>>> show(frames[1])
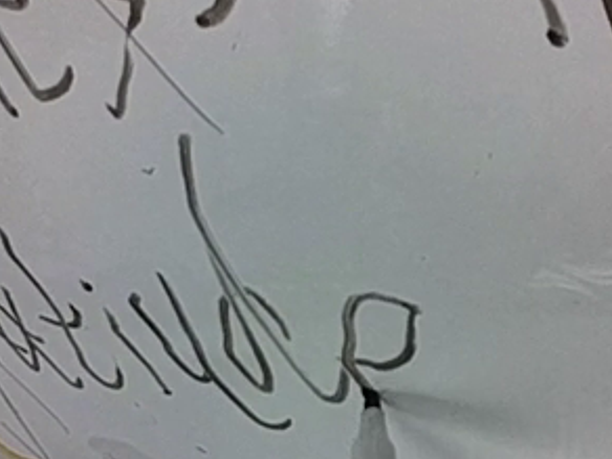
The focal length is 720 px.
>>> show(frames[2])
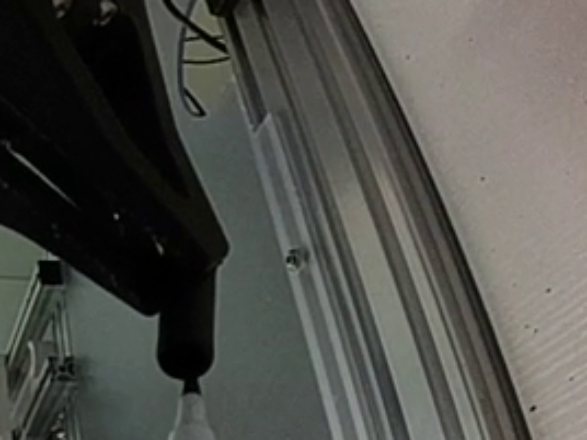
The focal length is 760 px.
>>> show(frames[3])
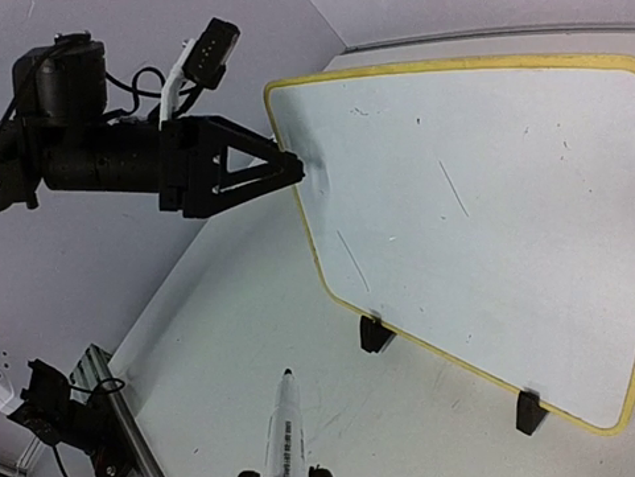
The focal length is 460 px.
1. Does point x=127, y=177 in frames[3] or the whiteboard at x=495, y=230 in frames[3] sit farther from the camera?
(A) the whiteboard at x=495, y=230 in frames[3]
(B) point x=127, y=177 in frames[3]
B
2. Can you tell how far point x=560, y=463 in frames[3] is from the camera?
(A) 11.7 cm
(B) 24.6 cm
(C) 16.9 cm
B
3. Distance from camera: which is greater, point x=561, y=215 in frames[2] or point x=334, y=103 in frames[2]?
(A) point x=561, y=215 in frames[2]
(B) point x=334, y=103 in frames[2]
B
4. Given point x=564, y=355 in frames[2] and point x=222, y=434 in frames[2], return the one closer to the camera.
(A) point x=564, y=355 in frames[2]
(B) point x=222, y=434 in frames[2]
A
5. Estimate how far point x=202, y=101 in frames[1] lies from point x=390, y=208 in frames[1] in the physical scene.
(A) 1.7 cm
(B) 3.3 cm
B
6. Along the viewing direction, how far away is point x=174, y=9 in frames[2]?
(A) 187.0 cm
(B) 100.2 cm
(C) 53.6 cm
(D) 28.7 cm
C
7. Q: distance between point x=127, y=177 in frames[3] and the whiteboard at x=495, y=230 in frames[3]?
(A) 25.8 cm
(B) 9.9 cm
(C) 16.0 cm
A
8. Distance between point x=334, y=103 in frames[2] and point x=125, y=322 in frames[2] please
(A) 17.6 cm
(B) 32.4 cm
B
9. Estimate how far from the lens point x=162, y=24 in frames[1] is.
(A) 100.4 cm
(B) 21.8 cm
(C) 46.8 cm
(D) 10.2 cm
D
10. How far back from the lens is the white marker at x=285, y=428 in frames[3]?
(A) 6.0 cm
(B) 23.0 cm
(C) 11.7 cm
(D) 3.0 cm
C
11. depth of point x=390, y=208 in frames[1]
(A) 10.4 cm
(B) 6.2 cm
A
